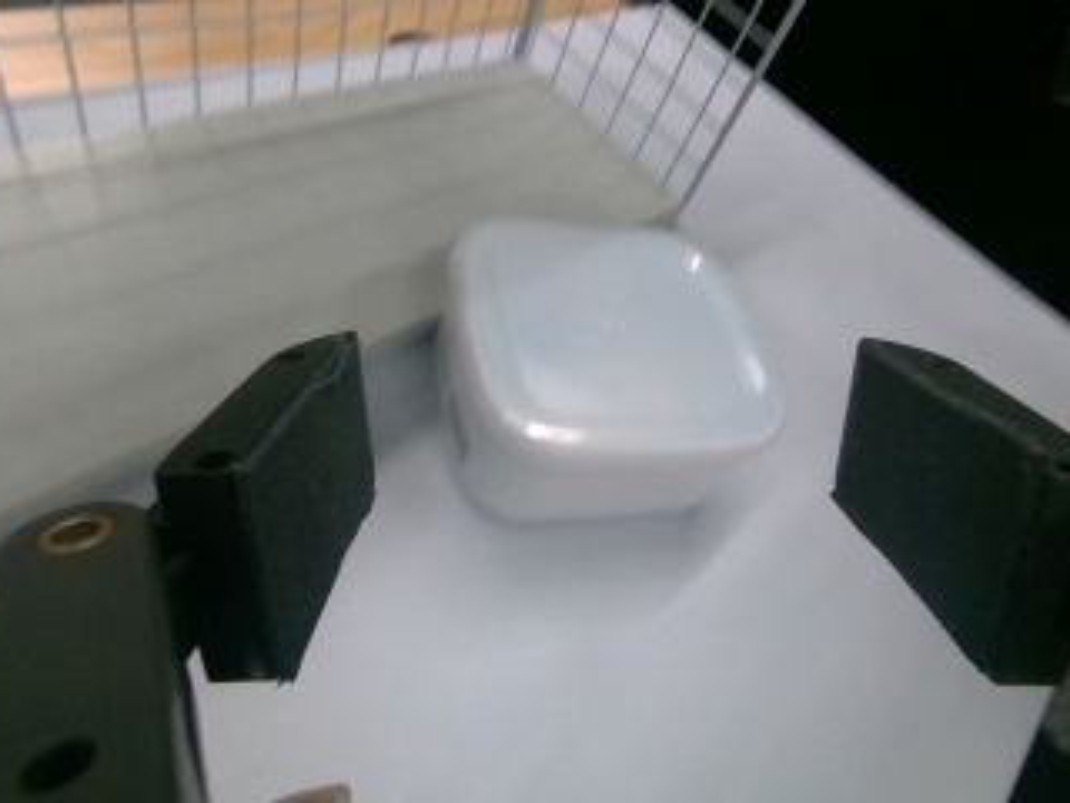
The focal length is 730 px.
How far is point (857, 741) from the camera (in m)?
0.28
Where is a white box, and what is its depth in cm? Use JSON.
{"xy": [610, 393], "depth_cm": 25.4}
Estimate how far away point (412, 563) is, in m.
0.26
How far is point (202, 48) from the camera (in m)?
0.37
